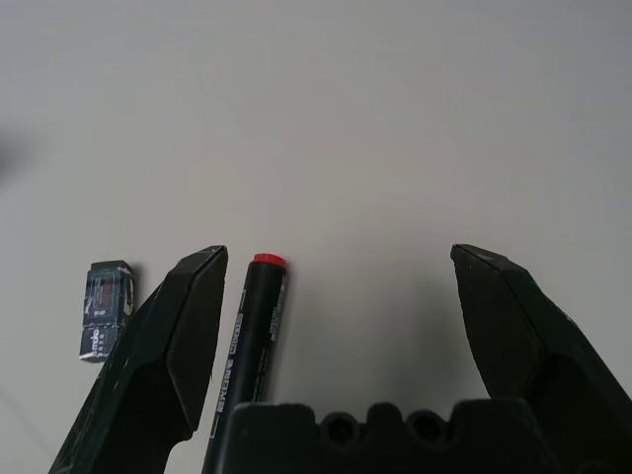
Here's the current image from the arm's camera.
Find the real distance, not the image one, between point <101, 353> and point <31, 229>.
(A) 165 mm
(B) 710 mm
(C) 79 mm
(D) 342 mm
C
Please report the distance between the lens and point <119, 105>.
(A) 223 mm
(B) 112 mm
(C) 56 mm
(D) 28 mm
A
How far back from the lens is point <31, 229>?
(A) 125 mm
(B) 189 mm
B
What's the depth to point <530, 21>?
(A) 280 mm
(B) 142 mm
A
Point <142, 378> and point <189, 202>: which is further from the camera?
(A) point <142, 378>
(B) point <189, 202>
B
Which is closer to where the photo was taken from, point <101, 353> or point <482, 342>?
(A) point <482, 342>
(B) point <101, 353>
A
